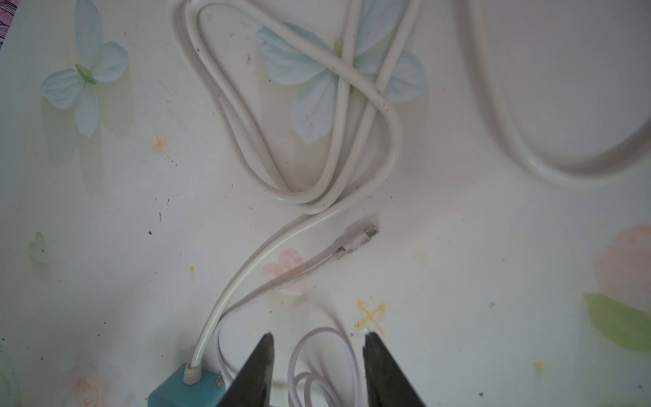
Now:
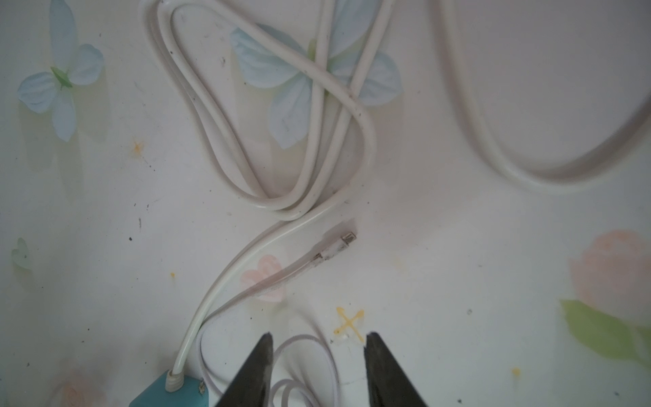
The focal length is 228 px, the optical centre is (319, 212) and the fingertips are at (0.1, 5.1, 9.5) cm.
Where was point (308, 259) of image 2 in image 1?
[330, 252]
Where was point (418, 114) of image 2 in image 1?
[444, 110]
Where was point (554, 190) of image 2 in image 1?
[579, 184]
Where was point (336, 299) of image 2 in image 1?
[357, 292]
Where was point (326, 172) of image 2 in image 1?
[350, 166]
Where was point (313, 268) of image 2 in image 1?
[336, 261]
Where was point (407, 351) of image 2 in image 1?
[427, 344]
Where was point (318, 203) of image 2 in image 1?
[341, 197]
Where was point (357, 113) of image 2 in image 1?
[384, 108]
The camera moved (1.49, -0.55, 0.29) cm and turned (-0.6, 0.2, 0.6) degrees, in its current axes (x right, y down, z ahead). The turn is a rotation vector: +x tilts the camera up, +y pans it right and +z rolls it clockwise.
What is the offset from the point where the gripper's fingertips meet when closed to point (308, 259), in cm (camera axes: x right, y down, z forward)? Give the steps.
Match in image 1: (330, 252)
Lens distortion: small
Corrected for the turn = (330, 252) rotated by (0.6, -0.2, -0.6) degrees = (330, 249)
Parallax in x = 330 - 308 = 22 px
Pixels from centre = 330 - 319 = 11 px
Depth = (focal length * move right - pixels from centre * move ahead) / parallax = (228 * 1.49 - 11 * 0.29) / 22 = (339.72 - 3.19) / 22 = 336.53 / 22 = 15.3 cm
Right of the camera ~ -0.7 cm
Down from the camera ~ 2.9 cm
Offset = (right, down, depth) - fingertips = (-0.7, 2.9, 15.3) - (0.1, 5.1, 9.5) = (-0.8, -2.2, 5.8) cm
Would closing now pinch that exact spot? no
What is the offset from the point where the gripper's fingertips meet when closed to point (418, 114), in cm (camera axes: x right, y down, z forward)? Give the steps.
Match in image 1: (444, 110)
Lens distortion: small
Corrected for the turn = (444, 110) rotated by (0.6, -0.2, -0.6) degrees = (442, 106)
Parallax in x = 442 - 418 = 24 px
Pixels from centre = 442 - 319 = 123 px
Depth = (focal length * move right - pixels from centre * move ahead) / parallax = (228 * 1.49 - 123 * 0.29) / 24 = (339.72 - 35.67) / 24 = 304.05 / 24 = 12.7 cm
Right of the camera ~ 5.5 cm
Down from the camera ~ -5.1 cm
Offset = (right, down, depth) - fingertips = (5.5, -5.1, 12.7) - (0.1, 5.1, 9.5) = (5.4, -10.2, 3.2) cm
Would closing now pinch that exact spot? no
